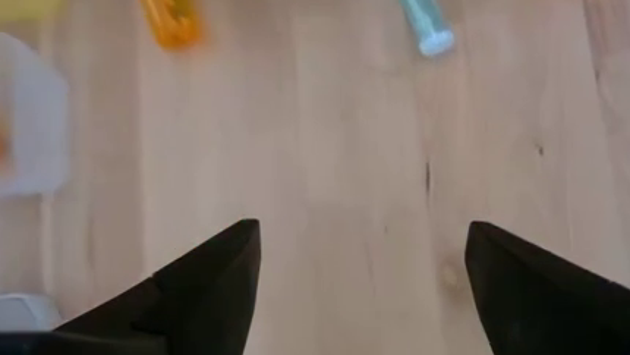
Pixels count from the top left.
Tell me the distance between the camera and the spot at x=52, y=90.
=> I'd say 0.414 meters.
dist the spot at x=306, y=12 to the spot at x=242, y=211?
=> The distance is about 0.177 meters.
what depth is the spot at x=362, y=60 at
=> 0.390 meters or so.
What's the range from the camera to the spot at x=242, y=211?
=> Looks like 0.390 meters.
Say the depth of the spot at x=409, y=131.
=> Close to 0.379 meters.
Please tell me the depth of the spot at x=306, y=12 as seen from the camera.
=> The camera is 0.401 meters from the spot at x=306, y=12.
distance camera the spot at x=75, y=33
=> Somewhere near 0.429 meters.
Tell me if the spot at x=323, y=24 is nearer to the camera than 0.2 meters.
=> no
